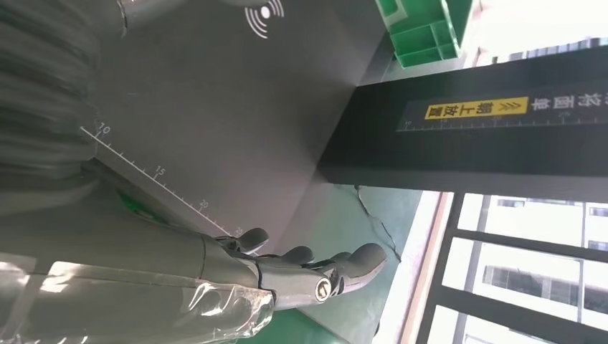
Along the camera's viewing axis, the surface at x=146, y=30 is 22.7cm out.
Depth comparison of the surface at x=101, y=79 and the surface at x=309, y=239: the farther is the surface at x=309, y=239.
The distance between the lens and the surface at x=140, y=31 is 22.3cm.
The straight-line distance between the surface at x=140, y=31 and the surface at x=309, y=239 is 27.4cm.
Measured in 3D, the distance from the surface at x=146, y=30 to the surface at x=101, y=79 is 5.1cm.
